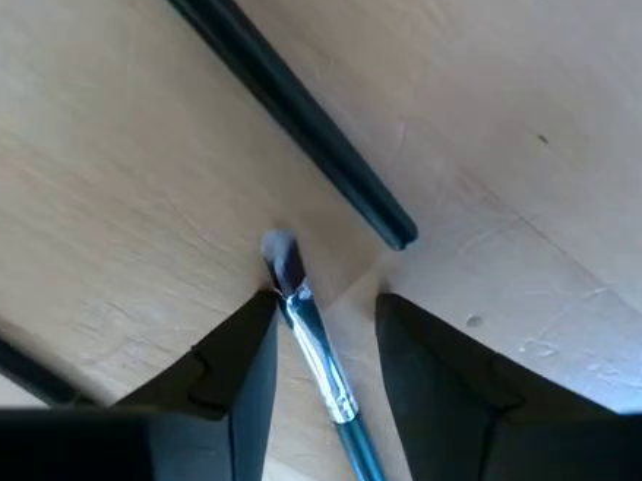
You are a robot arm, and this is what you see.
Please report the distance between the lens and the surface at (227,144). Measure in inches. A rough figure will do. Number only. 3
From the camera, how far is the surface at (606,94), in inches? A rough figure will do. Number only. 3
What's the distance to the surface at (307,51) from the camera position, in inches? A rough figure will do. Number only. 3
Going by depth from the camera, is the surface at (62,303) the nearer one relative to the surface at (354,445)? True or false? True
